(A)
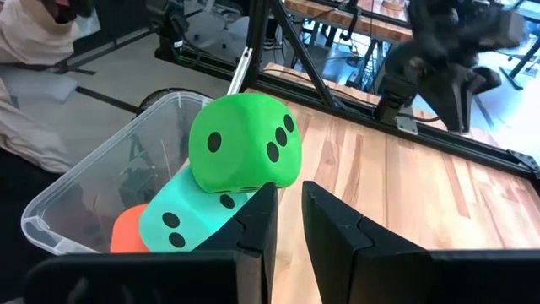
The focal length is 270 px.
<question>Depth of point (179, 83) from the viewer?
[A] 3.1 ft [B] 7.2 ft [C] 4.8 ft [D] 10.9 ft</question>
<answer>B</answer>
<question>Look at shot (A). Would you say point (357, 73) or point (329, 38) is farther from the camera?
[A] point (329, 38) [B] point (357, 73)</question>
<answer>A</answer>
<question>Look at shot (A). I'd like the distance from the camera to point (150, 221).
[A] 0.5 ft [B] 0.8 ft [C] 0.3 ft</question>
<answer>B</answer>
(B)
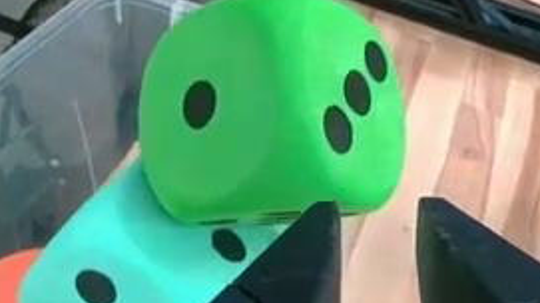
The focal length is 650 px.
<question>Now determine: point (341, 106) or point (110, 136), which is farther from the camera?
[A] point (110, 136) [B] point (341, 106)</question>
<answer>A</answer>
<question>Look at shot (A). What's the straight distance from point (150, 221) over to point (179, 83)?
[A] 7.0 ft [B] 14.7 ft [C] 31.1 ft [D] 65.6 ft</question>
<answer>A</answer>
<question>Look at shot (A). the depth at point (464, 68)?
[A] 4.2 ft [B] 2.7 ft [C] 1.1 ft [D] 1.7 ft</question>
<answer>C</answer>
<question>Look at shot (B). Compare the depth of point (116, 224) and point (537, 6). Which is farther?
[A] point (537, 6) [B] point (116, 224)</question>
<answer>A</answer>
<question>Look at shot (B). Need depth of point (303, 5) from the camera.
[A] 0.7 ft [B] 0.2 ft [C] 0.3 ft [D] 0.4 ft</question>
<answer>A</answer>
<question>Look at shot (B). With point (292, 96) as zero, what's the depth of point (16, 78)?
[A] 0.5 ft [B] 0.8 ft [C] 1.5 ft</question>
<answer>A</answer>
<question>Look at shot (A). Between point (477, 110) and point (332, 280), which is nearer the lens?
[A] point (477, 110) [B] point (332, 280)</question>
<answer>B</answer>
